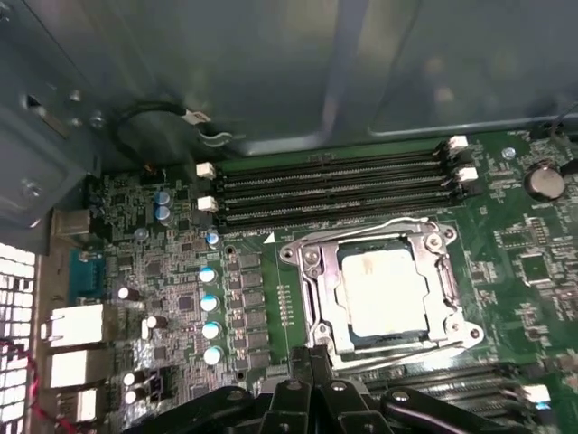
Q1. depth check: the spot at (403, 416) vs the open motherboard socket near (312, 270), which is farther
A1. open motherboard socket near (312, 270)

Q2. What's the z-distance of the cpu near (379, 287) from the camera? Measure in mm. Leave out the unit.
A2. 192

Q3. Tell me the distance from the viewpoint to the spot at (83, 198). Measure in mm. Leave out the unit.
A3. 208

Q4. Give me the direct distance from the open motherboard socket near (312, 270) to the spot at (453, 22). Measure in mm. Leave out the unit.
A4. 132

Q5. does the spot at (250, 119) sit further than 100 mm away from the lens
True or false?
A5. true

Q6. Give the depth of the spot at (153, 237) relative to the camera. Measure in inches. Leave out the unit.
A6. 8.1

